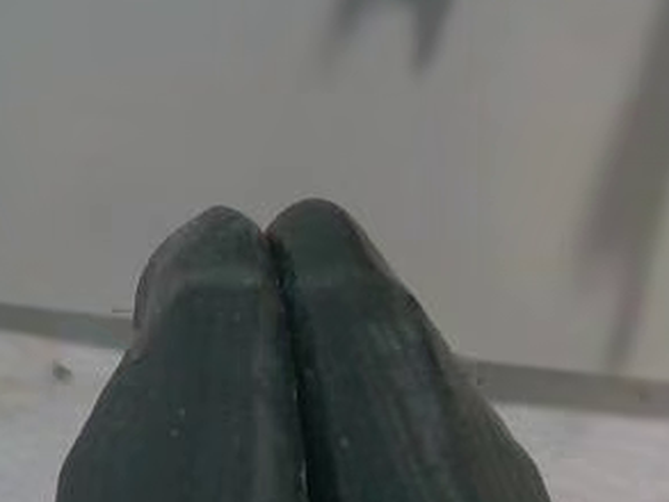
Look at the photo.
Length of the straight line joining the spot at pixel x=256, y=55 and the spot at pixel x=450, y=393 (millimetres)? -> approx 126 mm
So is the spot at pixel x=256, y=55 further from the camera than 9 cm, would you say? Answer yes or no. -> yes
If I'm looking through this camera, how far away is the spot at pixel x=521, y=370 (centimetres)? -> It's about 21.0 cm away.
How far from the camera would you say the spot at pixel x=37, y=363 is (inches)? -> Maybe 8.5 in.
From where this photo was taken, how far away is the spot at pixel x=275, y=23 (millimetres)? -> The camera is 181 mm from the spot at pixel x=275, y=23.
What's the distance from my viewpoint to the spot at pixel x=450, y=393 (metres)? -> 0.070 m or so.
